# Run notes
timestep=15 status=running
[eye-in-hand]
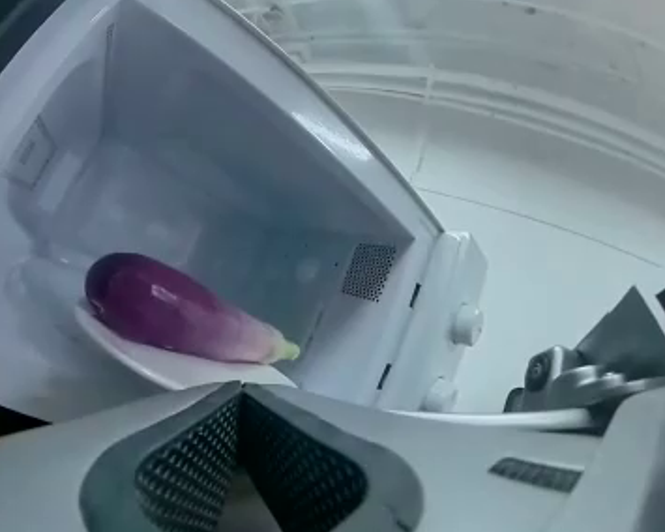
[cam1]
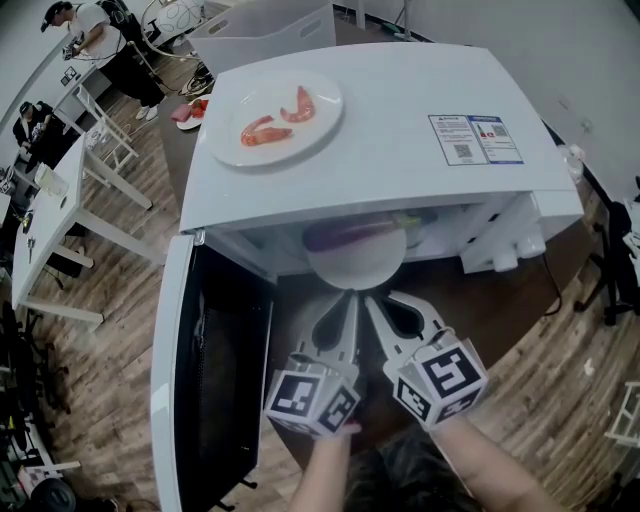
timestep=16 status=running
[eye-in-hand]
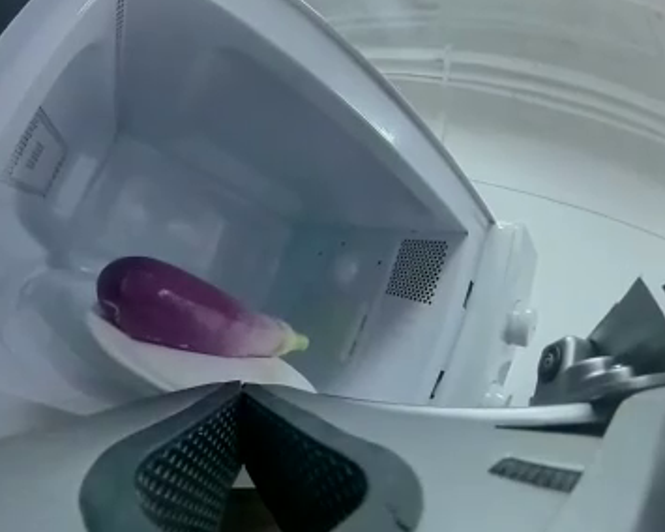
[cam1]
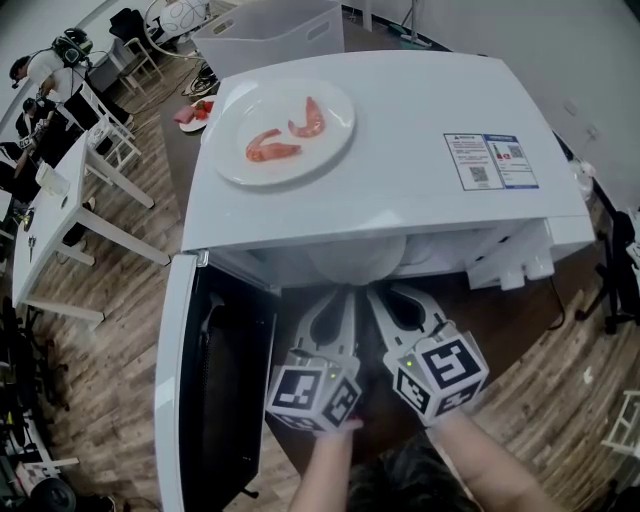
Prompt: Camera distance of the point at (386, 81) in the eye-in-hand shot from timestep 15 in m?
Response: Maybe 1.99 m.

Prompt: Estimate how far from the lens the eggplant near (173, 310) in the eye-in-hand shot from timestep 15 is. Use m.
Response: Roughly 0.13 m from the viewpoint.

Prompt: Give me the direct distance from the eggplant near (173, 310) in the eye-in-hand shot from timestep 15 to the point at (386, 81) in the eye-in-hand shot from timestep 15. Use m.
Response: Just about 2.42 m.

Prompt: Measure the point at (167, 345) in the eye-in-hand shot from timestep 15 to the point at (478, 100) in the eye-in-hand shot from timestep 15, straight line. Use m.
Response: That's roughly 2.40 m.

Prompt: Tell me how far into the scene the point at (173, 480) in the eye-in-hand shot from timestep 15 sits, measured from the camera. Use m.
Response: The camera is 0.06 m from the point at (173, 480) in the eye-in-hand shot from timestep 15.

